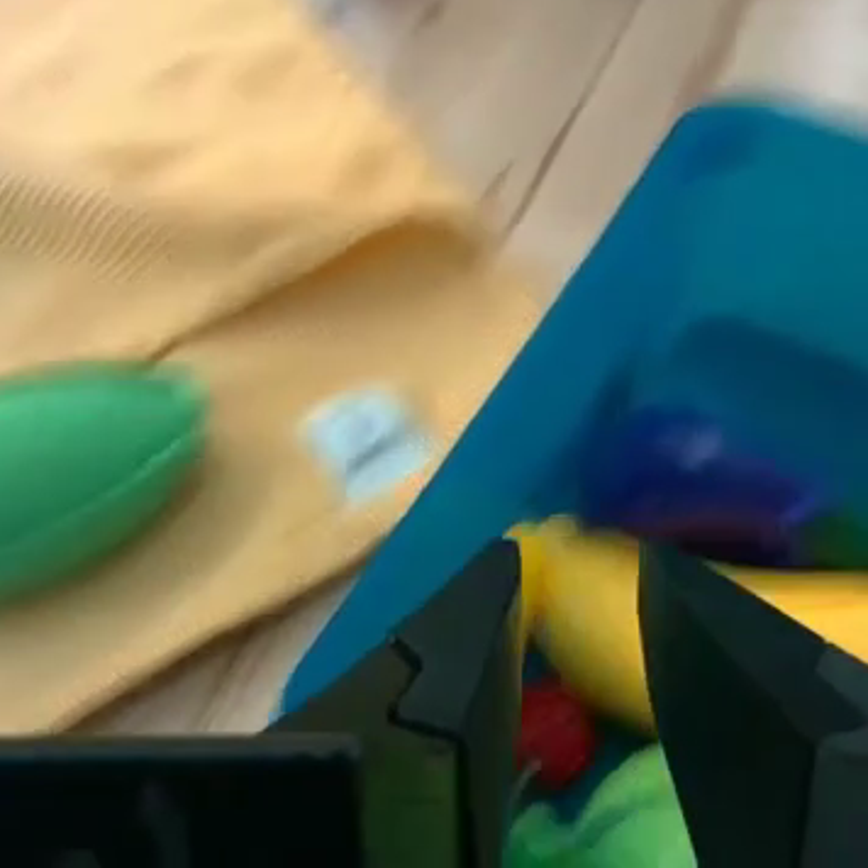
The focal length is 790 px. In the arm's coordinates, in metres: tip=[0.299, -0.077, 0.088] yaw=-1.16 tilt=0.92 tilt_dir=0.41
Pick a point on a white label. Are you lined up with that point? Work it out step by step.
White label: pixel (364, 437)
Going straight down, the gripper lands at: (558, 706)
Gap right in the picture ≈ -0.050 m
Gap up in the picture ≈ 0.074 m
Picture right, in the arm's axes = (cos(yaw), sin(yaw)) = (cos(-1.16), sin(-1.16)) = (0.399, -0.917)
Picture up, in the arm's axes = (-sin(yaw), cos(yaw)) = (0.917, 0.399)
Move = gap right × picture right + gap up × picture up = -0.050 × (0.399, -0.917) + 0.074 × (0.917, 0.399) = (0.048, 0.075) m
Goal = tip + move = (0.299, -0.077) + (0.048, 0.075) = (0.347, -0.002) m
Distance to move = √(0.048² + 0.075²) = 0.089 m
Lined up (within 0.02 m)? 0.089 ≥ 0.02, so no
